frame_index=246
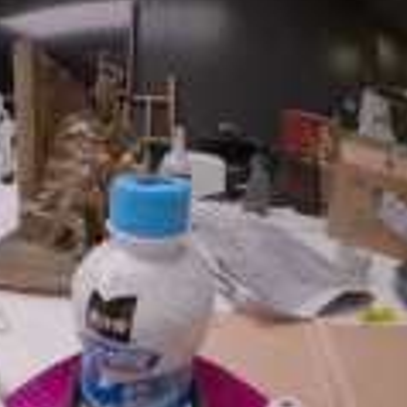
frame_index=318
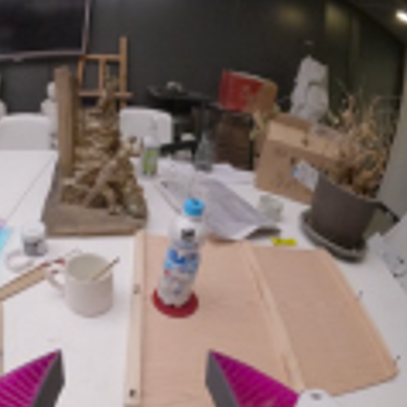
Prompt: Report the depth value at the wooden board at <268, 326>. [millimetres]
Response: 546 mm.

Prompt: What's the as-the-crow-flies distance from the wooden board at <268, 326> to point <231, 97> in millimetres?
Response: 2083 mm.

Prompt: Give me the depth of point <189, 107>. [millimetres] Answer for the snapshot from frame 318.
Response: 2569 mm.

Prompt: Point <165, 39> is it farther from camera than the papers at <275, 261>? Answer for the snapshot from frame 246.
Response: Yes.

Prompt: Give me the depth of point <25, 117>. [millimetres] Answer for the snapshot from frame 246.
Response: 427 mm.

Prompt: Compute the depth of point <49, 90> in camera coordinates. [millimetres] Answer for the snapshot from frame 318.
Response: 2099 mm.

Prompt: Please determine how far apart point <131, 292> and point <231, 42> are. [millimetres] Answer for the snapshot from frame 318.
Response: 2617 mm.

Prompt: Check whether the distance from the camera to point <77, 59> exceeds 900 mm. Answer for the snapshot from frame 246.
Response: Yes.

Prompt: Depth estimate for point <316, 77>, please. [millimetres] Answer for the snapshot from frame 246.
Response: 2304 mm.

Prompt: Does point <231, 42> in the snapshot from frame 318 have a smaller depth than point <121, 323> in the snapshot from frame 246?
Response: No.

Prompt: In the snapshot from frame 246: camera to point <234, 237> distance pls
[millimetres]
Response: 645 mm.

